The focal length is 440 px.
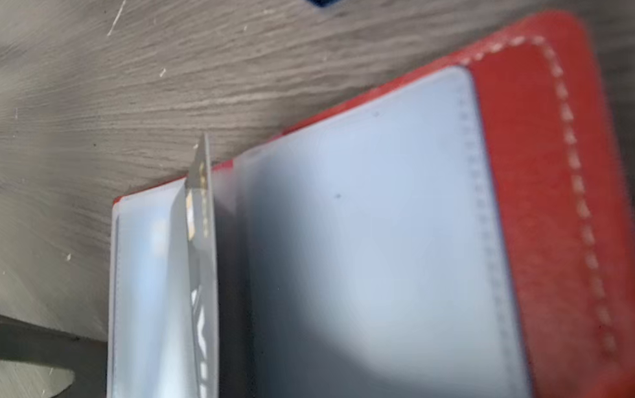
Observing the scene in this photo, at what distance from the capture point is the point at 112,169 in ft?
0.593

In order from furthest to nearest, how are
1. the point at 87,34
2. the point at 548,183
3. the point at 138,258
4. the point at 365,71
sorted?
the point at 87,34, the point at 138,258, the point at 365,71, the point at 548,183

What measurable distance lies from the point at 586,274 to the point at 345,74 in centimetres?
5.7

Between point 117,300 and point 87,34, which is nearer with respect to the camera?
point 117,300

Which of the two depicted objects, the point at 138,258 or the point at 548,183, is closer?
the point at 548,183

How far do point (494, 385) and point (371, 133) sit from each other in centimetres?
4.5

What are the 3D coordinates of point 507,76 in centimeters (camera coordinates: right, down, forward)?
(2.8, -1.8, 7.5)

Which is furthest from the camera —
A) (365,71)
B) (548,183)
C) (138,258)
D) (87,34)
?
(87,34)

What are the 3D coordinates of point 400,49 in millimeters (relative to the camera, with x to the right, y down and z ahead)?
(16, -29, 94)

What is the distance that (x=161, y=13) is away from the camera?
0.532 feet

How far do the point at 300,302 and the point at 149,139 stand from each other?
0.096m

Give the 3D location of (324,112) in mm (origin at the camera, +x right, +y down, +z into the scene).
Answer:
(1, -19, 101)

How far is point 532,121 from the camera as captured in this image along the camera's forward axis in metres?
0.073

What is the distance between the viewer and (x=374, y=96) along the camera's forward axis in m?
0.092

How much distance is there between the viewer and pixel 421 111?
0.085 m

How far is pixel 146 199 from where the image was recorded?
0.140 metres

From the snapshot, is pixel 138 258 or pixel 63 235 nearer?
pixel 138 258

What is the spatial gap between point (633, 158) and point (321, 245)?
0.173ft

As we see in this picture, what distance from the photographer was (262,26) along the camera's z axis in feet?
0.400

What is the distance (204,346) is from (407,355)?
40 millimetres

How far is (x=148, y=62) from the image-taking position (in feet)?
0.546

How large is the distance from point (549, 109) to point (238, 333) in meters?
0.077

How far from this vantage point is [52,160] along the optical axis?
237 millimetres
